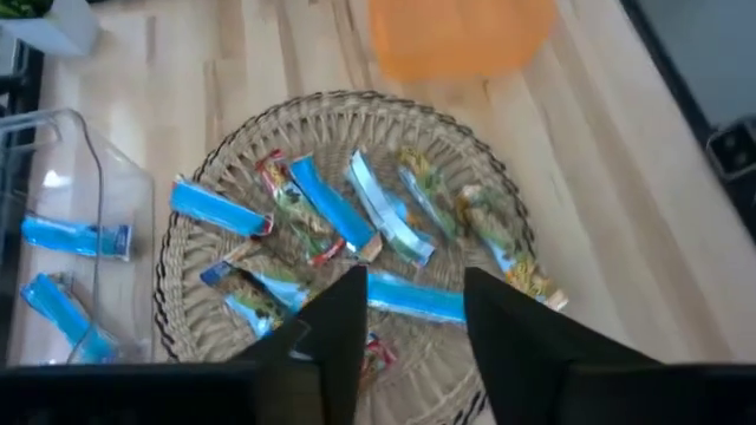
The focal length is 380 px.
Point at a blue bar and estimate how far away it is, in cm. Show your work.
Position in the image: (416, 299)
Endpoints: (413, 315), (419, 286)
Span in the image = sqrt((419 - 413)^2 + (315 - 286)^2) = 30 px
Actual span: about 2.5 cm
Distance = focal length * actual span / span in the image = 380 * 2.5 / 30 = 31.7 cm
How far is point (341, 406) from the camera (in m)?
0.074
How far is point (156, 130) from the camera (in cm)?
44.7
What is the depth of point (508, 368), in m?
0.077
